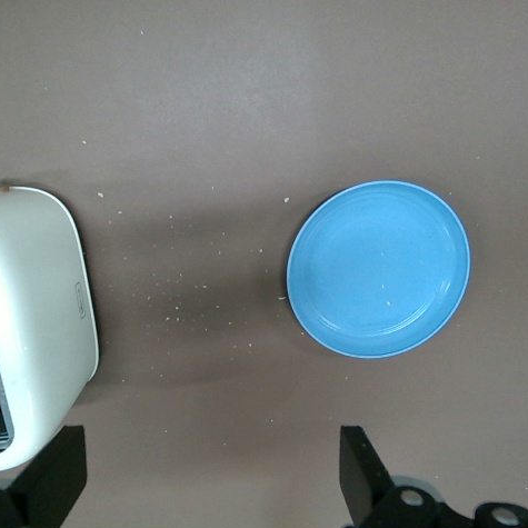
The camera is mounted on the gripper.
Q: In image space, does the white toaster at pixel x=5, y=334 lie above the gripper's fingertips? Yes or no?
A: Yes
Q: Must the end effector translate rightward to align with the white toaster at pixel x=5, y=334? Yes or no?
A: No
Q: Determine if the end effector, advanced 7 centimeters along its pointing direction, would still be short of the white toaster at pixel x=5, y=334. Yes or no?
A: Yes
